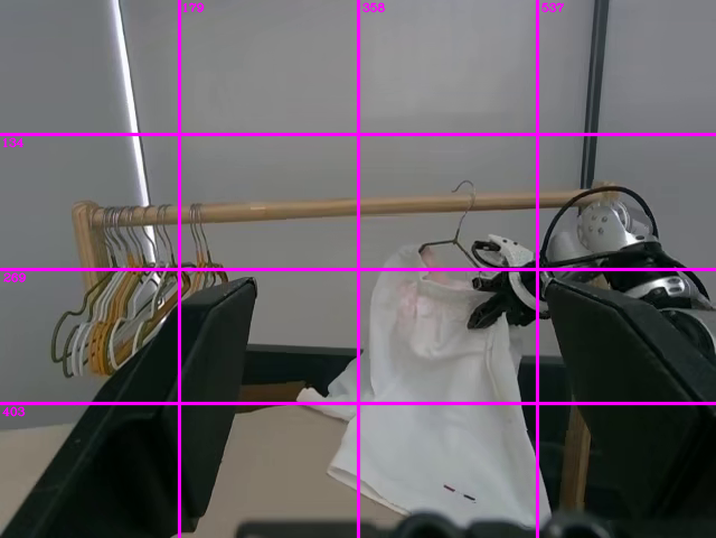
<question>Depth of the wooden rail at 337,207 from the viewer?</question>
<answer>69.4 cm</answer>
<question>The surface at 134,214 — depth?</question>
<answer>64.3 cm</answer>
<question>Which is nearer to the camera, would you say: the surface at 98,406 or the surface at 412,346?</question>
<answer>The surface at 98,406</answer>
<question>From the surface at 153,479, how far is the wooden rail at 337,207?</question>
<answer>64.1 cm</answer>
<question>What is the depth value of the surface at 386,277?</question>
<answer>70.8 cm</answer>
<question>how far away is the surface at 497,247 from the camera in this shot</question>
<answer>56.5 cm</answer>
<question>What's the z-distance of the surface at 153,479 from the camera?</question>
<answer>6.6 cm</answer>
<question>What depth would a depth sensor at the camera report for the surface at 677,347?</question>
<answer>6.8 cm</answer>
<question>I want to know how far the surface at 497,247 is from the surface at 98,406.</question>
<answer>54.7 cm</answer>
